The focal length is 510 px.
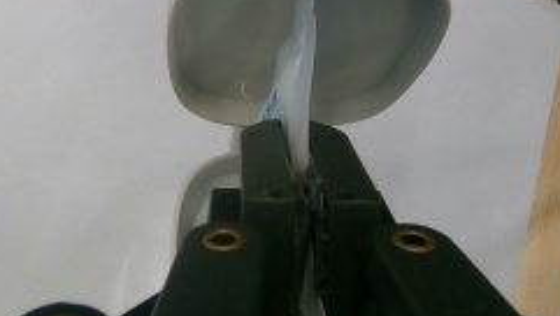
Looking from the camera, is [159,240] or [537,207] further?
[537,207]

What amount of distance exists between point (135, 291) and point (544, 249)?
0.776ft

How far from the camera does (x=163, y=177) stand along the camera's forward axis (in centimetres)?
27.4

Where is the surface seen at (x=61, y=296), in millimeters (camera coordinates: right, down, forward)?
(-108, 69, 242)

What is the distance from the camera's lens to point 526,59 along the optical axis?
0.347 meters

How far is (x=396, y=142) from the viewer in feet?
1.008

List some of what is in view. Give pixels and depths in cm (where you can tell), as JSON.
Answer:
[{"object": "bag", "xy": [296, 73]}, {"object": "white bowl", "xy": [379, 33], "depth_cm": 14.6}]

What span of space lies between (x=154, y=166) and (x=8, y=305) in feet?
0.329

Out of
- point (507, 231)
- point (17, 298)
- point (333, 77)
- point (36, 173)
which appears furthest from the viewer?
point (507, 231)

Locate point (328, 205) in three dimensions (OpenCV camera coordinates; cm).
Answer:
(0.8, 0.8, 8.7)

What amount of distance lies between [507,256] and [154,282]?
0.198 metres

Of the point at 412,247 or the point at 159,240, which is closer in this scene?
the point at 412,247

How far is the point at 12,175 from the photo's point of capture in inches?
10.24

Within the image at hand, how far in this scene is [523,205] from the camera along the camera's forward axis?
306 millimetres

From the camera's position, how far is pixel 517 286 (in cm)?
29.0

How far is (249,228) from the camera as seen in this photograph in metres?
0.082

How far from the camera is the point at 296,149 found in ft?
0.370

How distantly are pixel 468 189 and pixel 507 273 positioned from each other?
0.052 metres
